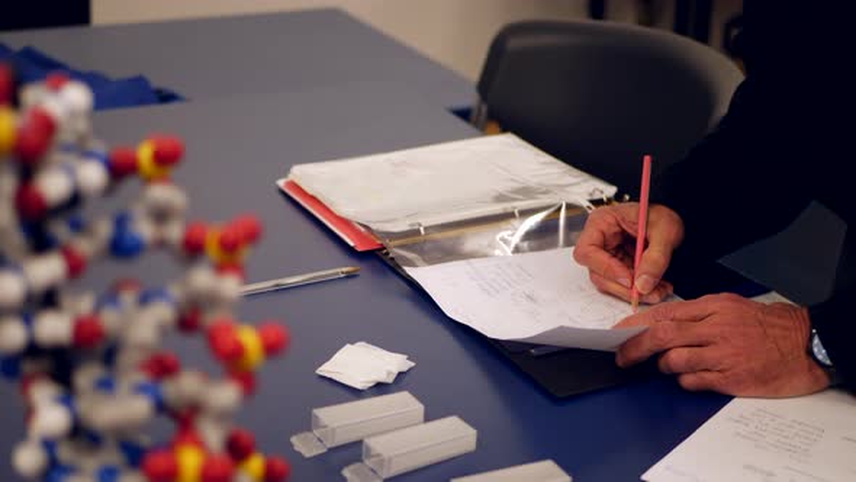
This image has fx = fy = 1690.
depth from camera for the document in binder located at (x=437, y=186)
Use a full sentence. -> The depth of the document in binder located at (x=437, y=186) is 5.4 feet.
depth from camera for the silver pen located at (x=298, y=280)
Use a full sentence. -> The depth of the silver pen located at (x=298, y=280) is 4.9 feet.
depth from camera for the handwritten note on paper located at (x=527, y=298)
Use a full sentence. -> The depth of the handwritten note on paper located at (x=527, y=298) is 4.8 feet.
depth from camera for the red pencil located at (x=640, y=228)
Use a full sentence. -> The depth of the red pencil located at (x=640, y=228) is 4.9 feet.
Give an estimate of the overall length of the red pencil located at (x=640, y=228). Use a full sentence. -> The object referred to as the red pencil located at (x=640, y=228) is roughly 0.4 feet long.
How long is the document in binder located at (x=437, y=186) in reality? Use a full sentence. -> The length of the document in binder located at (x=437, y=186) is about 1.0 feet.
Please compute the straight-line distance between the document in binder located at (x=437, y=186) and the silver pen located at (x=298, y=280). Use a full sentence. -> Between the document in binder located at (x=437, y=186) and the silver pen located at (x=298, y=280), the distance is 0.7 feet.
